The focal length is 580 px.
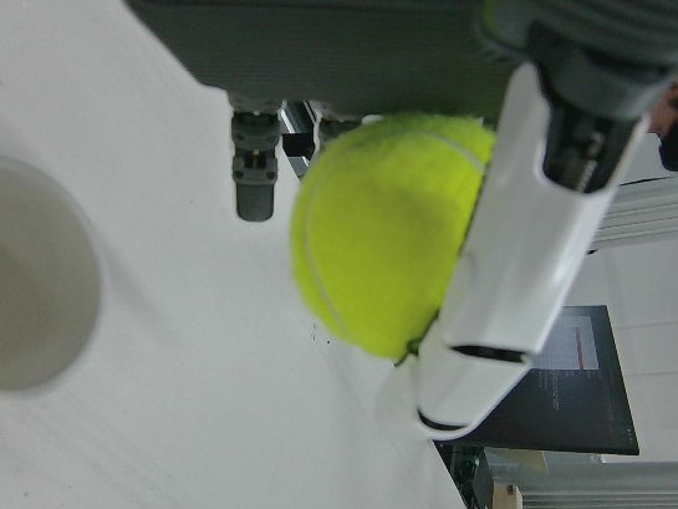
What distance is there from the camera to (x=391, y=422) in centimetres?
13.6

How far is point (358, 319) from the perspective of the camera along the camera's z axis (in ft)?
0.435

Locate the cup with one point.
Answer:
(14,276)

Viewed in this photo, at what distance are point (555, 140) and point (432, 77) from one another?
32 mm

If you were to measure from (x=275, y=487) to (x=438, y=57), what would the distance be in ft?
1.602

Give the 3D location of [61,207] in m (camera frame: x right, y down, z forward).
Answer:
(-0.104, -0.018, 0.220)

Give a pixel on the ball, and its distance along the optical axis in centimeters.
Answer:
(388,228), 11.6 centimeters

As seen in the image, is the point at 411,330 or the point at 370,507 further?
the point at 370,507

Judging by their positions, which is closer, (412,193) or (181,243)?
(412,193)

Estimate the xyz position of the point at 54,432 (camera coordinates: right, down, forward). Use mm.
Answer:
(-155, 97, 319)

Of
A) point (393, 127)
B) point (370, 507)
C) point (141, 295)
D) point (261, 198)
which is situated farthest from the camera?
point (370, 507)

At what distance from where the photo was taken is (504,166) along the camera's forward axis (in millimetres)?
79

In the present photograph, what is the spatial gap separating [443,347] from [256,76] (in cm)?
5.7

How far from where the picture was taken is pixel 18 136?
330 mm

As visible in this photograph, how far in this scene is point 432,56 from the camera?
91 millimetres

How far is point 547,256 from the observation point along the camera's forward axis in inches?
3.21

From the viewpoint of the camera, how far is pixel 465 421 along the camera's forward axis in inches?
4.38

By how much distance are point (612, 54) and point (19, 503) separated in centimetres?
33.3

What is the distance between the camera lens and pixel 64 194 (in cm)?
21.7
